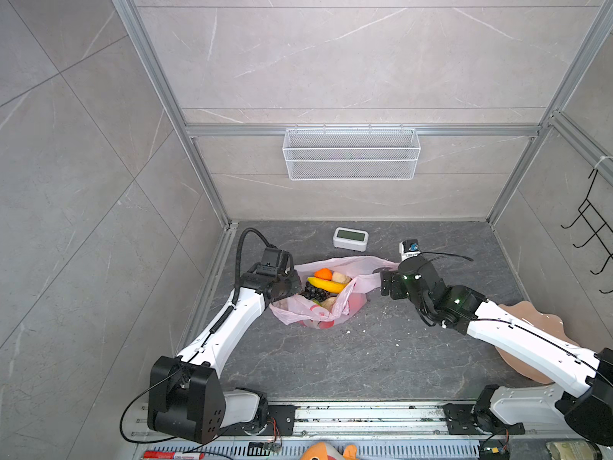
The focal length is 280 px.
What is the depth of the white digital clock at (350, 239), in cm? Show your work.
Edges: (332, 236), (367, 242)
Physical size ≈ 13.9 cm
Size in the image = √((367 - 332)² + (242 - 236)²) = 36 px
Distance = focal length · physical size / size in the image = 280 · 13.9 / 36 = 108.1 cm
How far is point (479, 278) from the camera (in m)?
1.044
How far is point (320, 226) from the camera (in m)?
1.218
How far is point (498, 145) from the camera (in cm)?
99.7
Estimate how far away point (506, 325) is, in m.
0.480
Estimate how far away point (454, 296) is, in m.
0.538
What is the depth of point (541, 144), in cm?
96.4
